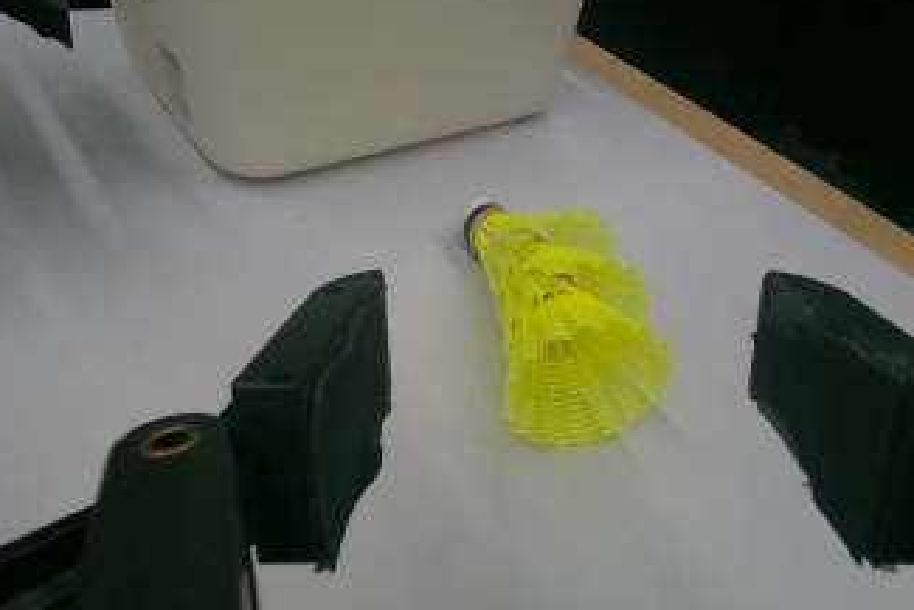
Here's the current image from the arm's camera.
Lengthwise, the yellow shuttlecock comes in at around 9.7cm.
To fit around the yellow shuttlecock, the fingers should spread 6.0cm.
